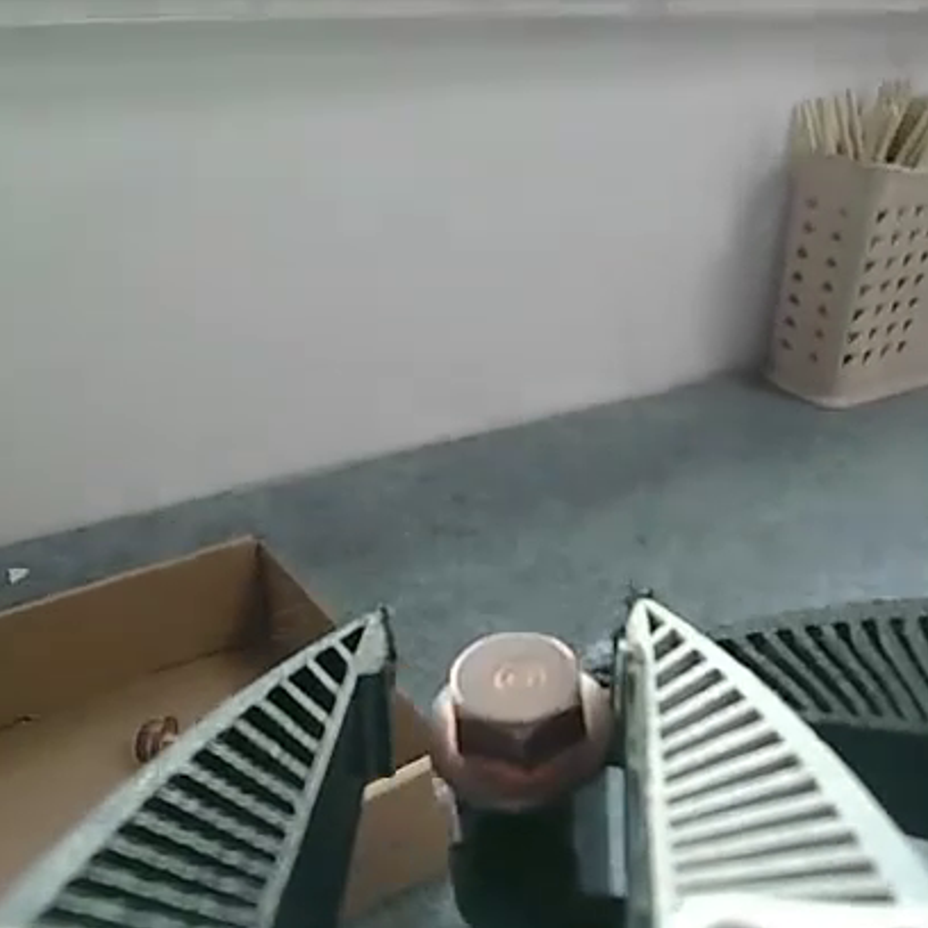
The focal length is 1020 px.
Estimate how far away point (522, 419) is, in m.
0.64
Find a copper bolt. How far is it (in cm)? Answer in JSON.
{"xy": [519, 713], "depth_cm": 11.2}
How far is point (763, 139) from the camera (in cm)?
63.2
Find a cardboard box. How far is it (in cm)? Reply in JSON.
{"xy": [64, 694], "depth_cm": 40.3}
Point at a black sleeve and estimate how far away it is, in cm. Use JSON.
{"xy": [533, 865], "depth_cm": 11.6}
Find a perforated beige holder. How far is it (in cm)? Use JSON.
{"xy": [897, 251], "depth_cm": 62.4}
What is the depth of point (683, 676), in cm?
10.4
